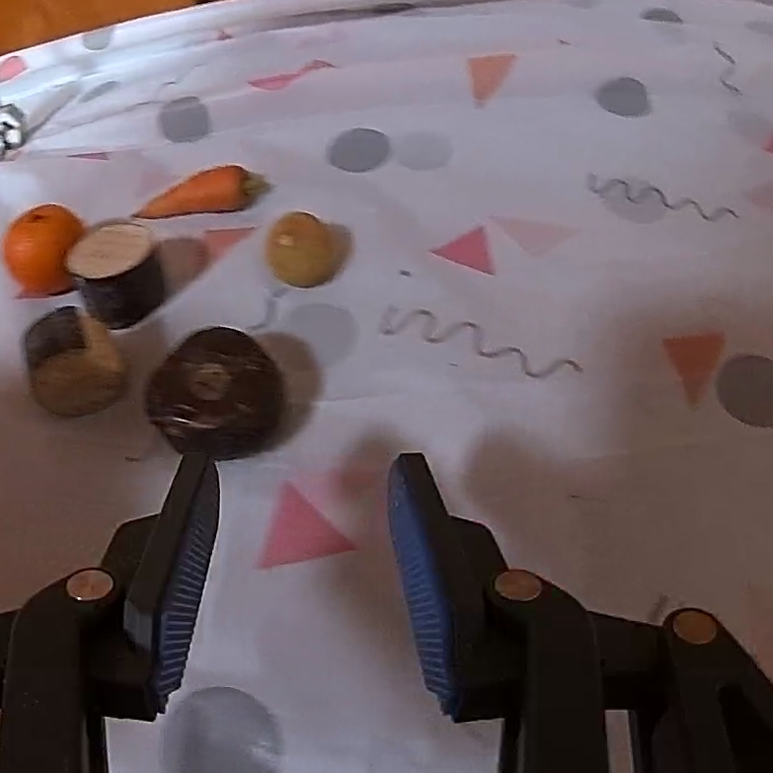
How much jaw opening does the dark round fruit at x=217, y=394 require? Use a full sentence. The true width of the dark round fruit at x=217, y=394 is 4.1 cm.
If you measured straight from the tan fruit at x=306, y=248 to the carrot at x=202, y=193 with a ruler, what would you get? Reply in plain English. Straight-line distance, the tan fruit at x=306, y=248 to the carrot at x=202, y=193: 7.0 cm.
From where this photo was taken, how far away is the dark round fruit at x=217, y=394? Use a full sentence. The dark round fruit at x=217, y=394 has a depth from the camera of 17.5 cm.
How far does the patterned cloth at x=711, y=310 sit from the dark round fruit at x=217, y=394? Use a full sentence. The patterned cloth at x=711, y=310 lies at a distance from the dark round fruit at x=217, y=394 of about 17.2 cm.
